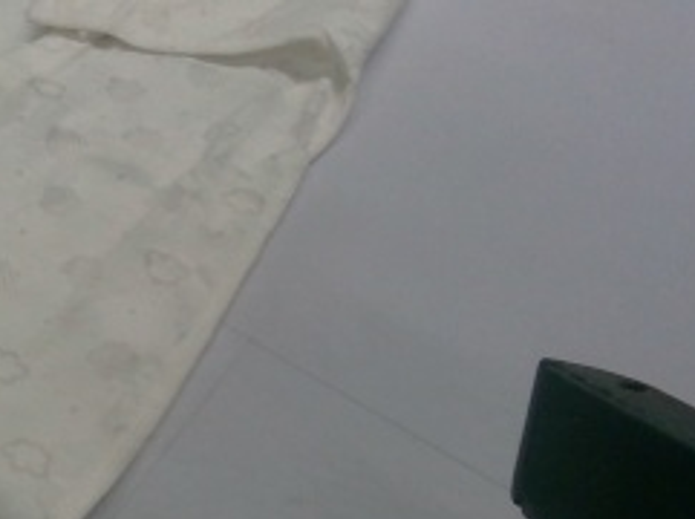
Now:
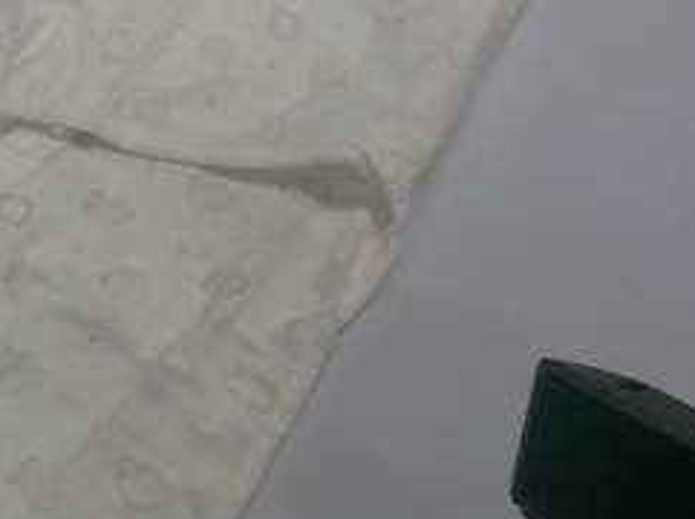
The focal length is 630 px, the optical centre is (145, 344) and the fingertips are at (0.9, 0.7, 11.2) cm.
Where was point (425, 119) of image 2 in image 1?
[371, 12]
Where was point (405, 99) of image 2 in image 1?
out of view
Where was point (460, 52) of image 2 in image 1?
out of view
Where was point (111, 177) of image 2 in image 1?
[126, 68]
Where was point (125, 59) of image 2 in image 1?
out of view
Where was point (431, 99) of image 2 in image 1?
out of view
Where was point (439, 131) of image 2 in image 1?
[382, 21]
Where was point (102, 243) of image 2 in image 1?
[122, 112]
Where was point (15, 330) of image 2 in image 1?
[57, 173]
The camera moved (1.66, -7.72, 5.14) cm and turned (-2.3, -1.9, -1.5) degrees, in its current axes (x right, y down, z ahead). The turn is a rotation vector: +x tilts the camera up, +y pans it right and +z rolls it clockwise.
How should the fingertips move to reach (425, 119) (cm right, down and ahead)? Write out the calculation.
Match in image 1: (371, 12)
Lens distortion: small
Without the rotation = (371, 12) rotated by (2.3, 1.9, 1.5) degrees = (410, -19)
Disparity in y = -19 - 119 = -138 px
Pixels from centre = -19 - 344 = -363 px
Depth = (focal length * move down - pixels from centre * move ahead) / disparity = (630 * (-7.72) - (-363) * 5.14) / (-138) = (-4863.6 - (-1865.82)) / (-138) = -2997.78 / (-138) = 21.7 cm
Right of the camera = (x - centre x) * depth / focal length = (425 - 145) * 21.7 / 630 = 9.6 cm
Down from the camera = (y - centre y) * depth / focal length = (119 - 344) * 21.7 / 630 = -7.8 cm
From the fingertips = (right, down, depth) - fingertips = (9.6, -7.8, 21.7) - (0.9, 0.7, 11.2) = (8.7, -8.5, 10.5) cm
Is that point where the fingertips would close? no
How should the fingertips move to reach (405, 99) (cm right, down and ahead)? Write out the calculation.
Match in image 1: out of view, so can't triangulate
Depth by eye ≈ 22.0 cm
Right of the camera = (x - centre x) * depth / focal length = (405 - 145) * 22.0 / 630 = 9.1 cm
Down from the camera = (y - centre y) * depth / focal length = (99 - 344) * 22.0 / 630 = -8.6 cm
From the fingertips = (right, down, depth) - fingertips = (9.1, -8.6, 22.0) - (0.9, 0.7, 11.2) = (8.2, -9.3, 10.8) cm
Is that point where the fingertips would close? no
